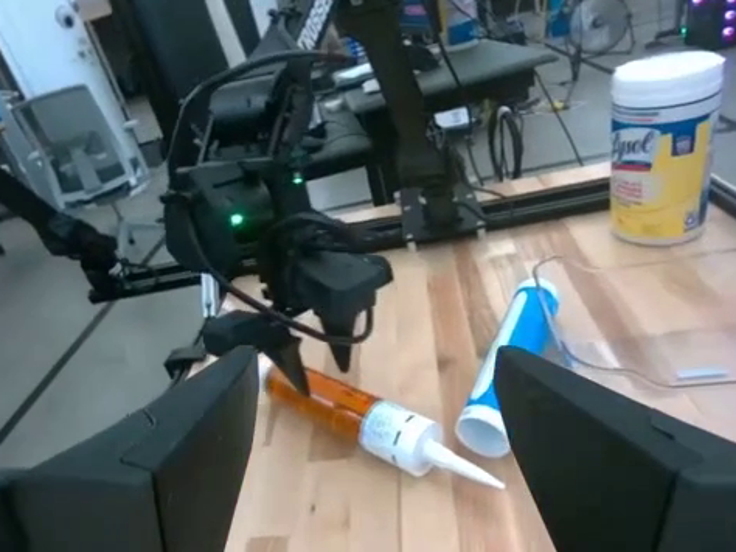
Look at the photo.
In the wrist camera's image, what's the vertical gap between the blue tube and the gripper's pointing direction? -> Down 21.9 cm
To aim at the white nozzle at x=440, y=454, where should the TCP go, across and up or down? -> Right 8.0 cm, down 23.1 cm
By how much should the gripper move forward to bring its tips level with the white nozzle at x=440, y=454? -> 24.4 cm
How far does the blue tube sit to either side of the jaws? -> Right 11.7 cm
